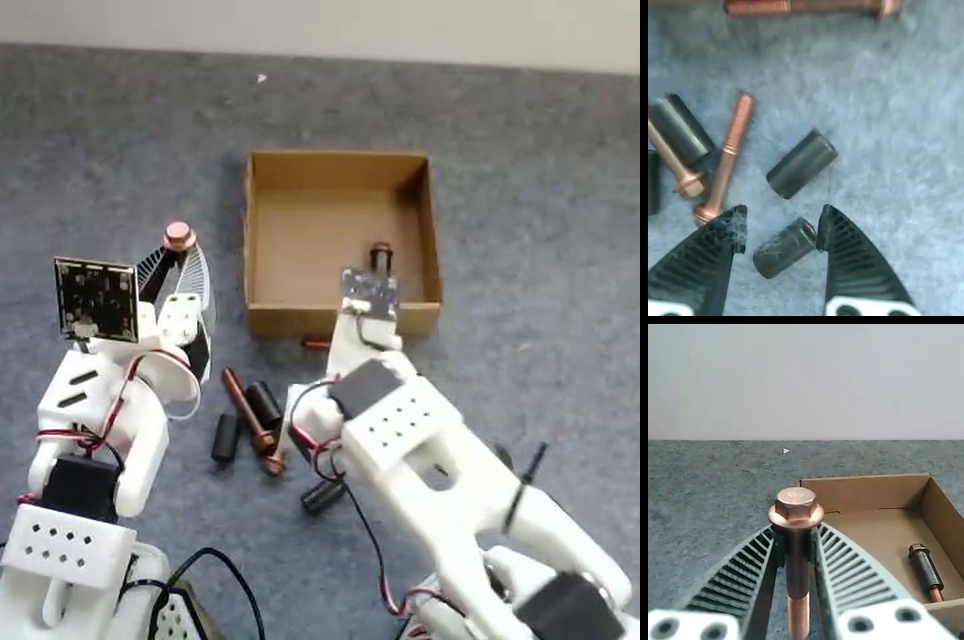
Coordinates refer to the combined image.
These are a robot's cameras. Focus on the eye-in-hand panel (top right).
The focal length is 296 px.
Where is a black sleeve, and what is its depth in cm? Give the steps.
Pixel: (784, 247)
Edges: (756, 267), (814, 229)
Size in the image = sqrt((814 - 756)**2 + (267 - 229)**2) = 69 px
Real size ~ 3.7 cm
Depth = focal length * real size / size in the image = 296 * 3.7 / 69 = 15.9 cm
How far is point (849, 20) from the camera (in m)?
0.14
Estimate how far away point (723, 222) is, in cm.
11.0
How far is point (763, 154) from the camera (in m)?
0.16
